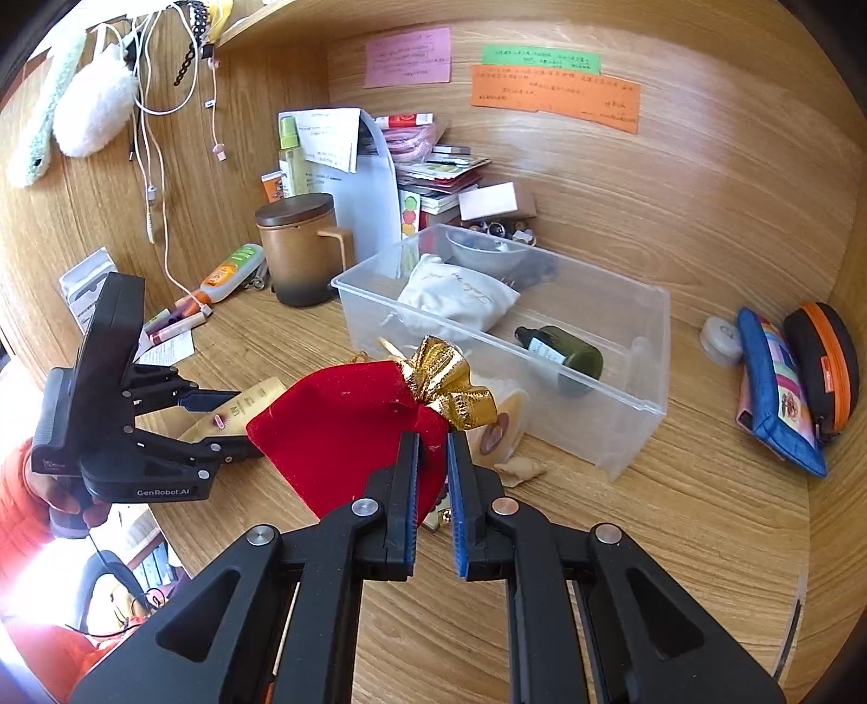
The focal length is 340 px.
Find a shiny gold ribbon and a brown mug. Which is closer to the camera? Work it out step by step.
Shiny gold ribbon: pixel (438, 370), depth ≈ 12.2 cm
Brown mug: pixel (305, 245), depth ≈ 31.0 cm
Depths: 12.2 < 31.0
Closer to the camera: shiny gold ribbon
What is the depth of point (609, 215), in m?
0.330
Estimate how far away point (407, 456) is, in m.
0.098
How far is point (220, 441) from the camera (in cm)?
18.5
